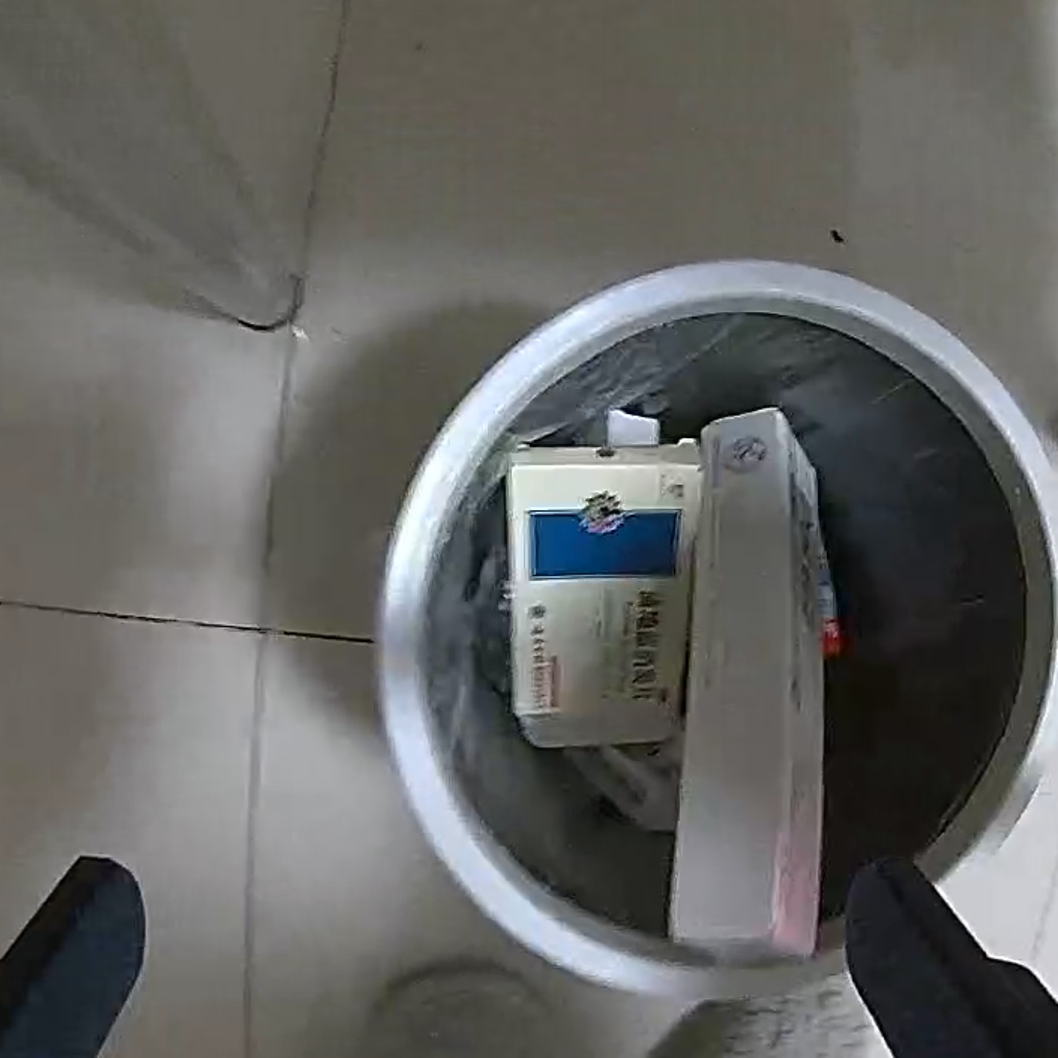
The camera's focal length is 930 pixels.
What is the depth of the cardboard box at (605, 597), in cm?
36.3
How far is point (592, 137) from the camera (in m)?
0.52
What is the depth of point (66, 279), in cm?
49.8
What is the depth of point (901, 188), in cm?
53.3
